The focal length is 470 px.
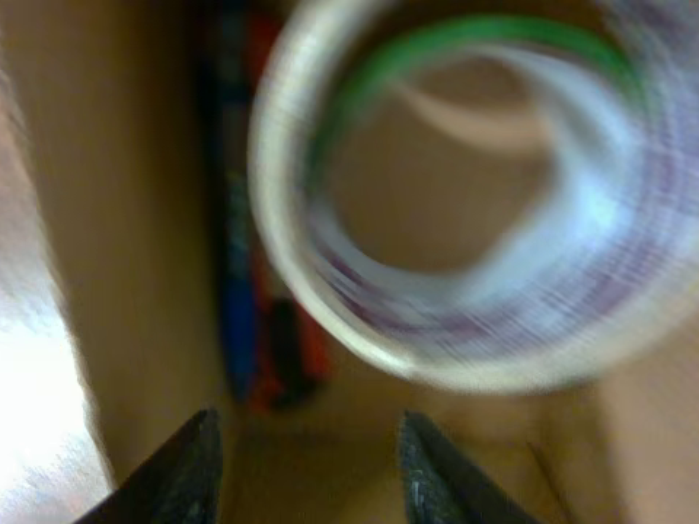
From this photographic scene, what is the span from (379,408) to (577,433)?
0.293 ft

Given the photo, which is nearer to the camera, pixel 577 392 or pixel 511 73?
pixel 511 73

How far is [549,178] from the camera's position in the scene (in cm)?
16.7

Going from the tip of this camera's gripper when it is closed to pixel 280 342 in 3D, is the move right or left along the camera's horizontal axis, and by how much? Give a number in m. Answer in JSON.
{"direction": "left", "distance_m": 0.019}

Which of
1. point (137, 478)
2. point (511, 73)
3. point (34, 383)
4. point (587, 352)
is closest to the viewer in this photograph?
point (137, 478)

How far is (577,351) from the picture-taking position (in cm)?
10.6

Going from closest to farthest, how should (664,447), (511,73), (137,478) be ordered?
(137,478)
(511,73)
(664,447)

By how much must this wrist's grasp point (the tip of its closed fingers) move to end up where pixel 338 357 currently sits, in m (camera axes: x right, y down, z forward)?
(0.003, 0.004, 0.099)

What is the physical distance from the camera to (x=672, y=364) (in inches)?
8.05

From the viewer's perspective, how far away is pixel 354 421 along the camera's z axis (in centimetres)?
20.9

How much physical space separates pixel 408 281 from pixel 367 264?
0.016 metres

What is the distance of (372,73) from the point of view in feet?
0.468

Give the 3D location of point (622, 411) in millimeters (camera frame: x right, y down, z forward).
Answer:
(118, 65, 213)

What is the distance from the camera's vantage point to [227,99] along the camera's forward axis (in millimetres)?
146

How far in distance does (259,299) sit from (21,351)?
111 millimetres

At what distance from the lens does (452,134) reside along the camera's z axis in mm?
161

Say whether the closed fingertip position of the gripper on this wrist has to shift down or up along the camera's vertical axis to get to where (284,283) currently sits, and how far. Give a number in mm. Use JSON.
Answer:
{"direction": "up", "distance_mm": 27}

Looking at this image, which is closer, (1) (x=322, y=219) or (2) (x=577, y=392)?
(1) (x=322, y=219)

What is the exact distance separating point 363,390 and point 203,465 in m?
0.128

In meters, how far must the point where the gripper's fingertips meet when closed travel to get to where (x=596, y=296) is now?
0.074

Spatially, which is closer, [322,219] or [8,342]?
[322,219]

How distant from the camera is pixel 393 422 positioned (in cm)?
21.0

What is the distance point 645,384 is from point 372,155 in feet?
0.503

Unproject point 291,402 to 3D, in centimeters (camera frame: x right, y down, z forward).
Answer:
(-2.5, 5.9, 19.8)

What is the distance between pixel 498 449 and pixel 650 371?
70 millimetres

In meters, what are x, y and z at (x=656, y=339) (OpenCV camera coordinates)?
(0.123, 0.031, 0.199)

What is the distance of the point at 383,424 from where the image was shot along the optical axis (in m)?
0.210
